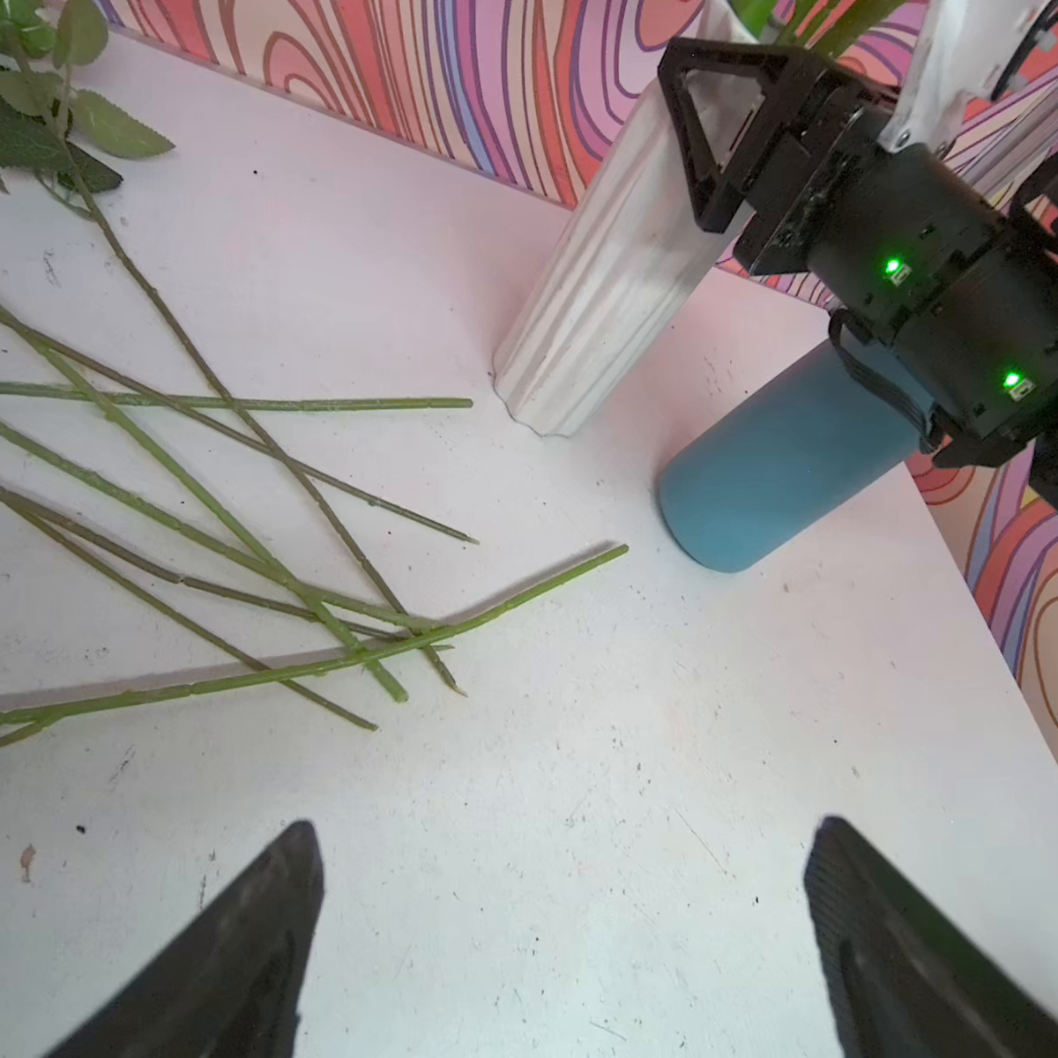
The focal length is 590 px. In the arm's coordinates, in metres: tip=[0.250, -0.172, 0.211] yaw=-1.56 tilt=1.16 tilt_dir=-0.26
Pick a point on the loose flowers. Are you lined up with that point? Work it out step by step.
Loose flowers: pixel (175, 513)
Where the gripper would land if it went straight down: (302, 918)
Error right in the image ~ -0.093 m
Error up in the image ~ 0.147 m
Image right, in the arm's axes = (cos(yaw), sin(yaw)) = (cos(-1.56), sin(-1.56)) = (0.011, -1.000)
Image up, in the arm's axes = (-sin(yaw), cos(yaw)) = (1.000, 0.011)
Move = error right * image right + error up * image up = -0.093 * (0.011, -1.000) + 0.147 * (1.000, 0.011) = (0.146, 0.095) m
Goal = tip + move = (0.250, -0.172) + (0.146, 0.095) = (0.396, -0.077) m
Length of the move = sqrt(0.146**2 + 0.095**2) = 0.174 m
Lined up (within 0.02 m)? 0.174 >= 0.02, so no
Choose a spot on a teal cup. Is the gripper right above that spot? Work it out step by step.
Teal cup: pixel (770, 469)
Where the gripper would land if it went straight down: (302, 918)
Error right in the image ~ 0.211 m
Error up in the image ~ 0.229 m
Image right, in the arm's axes = (cos(yaw), sin(yaw)) = (cos(-1.56), sin(-1.56)) = (0.011, -1.000)
Image up, in the arm's axes = (-sin(yaw), cos(yaw)) = (1.000, 0.011)
Move = error right * image right + error up * image up = 0.211 * (0.011, -1.000) + 0.229 * (1.000, 0.011) = (0.231, -0.208) m
Goal = tip + move = (0.250, -0.172) + (0.231, -0.208) = (0.481, -0.380) m
Length of the move = sqrt(0.231**2 + (-0.208)**2) = 0.311 m
Lined up (within 0.02 m)? 0.311 >= 0.02, so no
